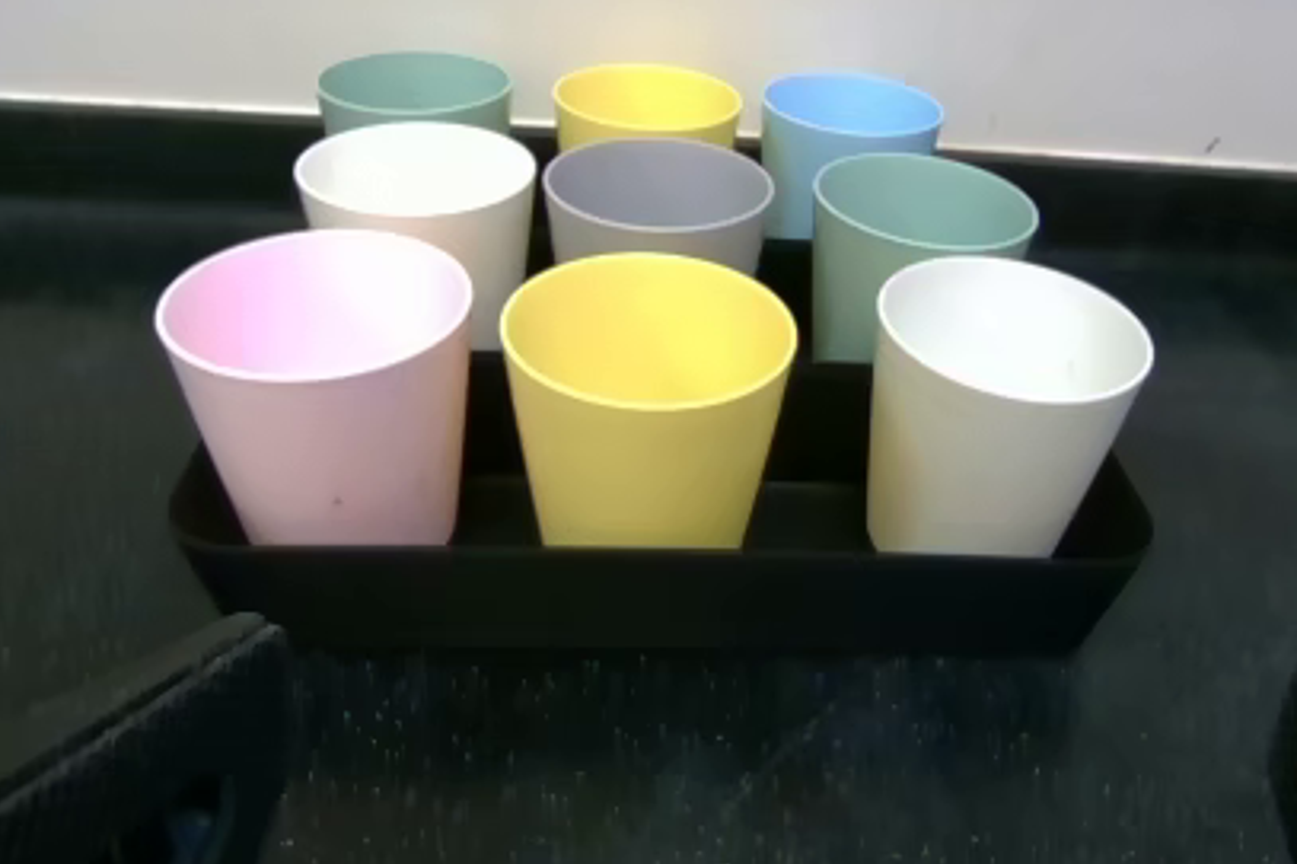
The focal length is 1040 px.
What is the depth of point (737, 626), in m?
0.28
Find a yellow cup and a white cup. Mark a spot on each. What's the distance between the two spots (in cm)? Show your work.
Yellow cup: at (648, 336), depth ≈ 29.6 cm
White cup: at (1018, 352), depth ≈ 29.6 cm
Gap in the image plane ≈ 10.6 cm
Depth gap = 29.6 - 29.6 = 0.0 cm
Distance = √(gap in the image plane² + depth gap²) = √(10.6² + 0.0²) = 10.6 cm
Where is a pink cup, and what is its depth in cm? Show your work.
Position in the image: (317, 317)
Edge pixels: (313, 231), (313, 543)
Size in pixels = 543 - 231 = 312 px
Physical size ≈ 8.3 cm
Distance = focal length × physical size / size in pixels = 1040 × 8.3 / 312 = 27.7 cm
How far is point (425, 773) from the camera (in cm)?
24.7
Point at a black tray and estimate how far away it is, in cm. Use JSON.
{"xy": [798, 591], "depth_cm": 26.7}
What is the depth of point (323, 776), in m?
0.24
